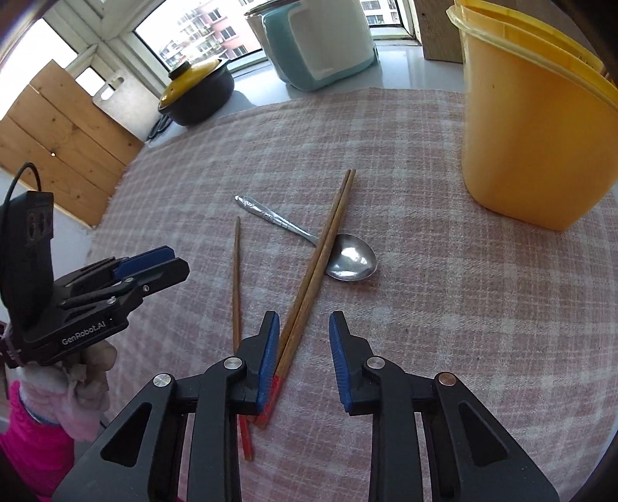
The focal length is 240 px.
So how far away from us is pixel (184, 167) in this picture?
It's about 0.317m away.
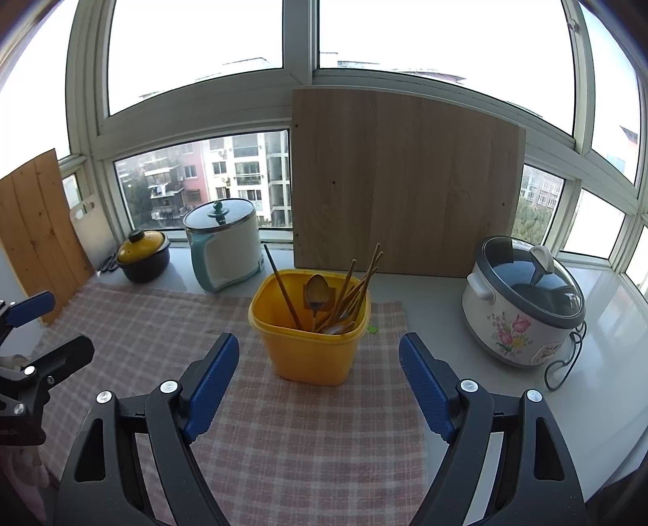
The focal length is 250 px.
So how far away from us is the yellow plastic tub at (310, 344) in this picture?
It's about 0.273m away.
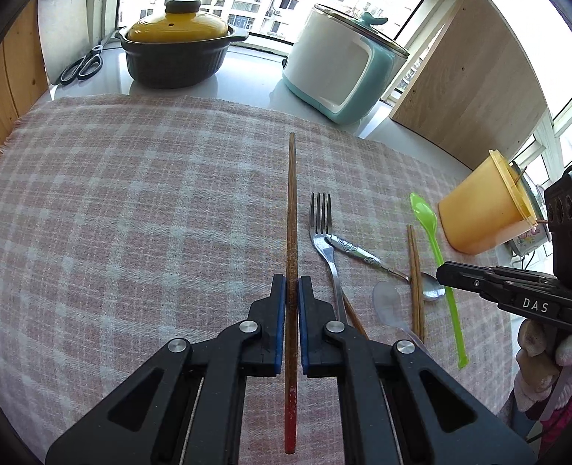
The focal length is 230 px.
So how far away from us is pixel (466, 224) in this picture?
It's about 0.252m away.
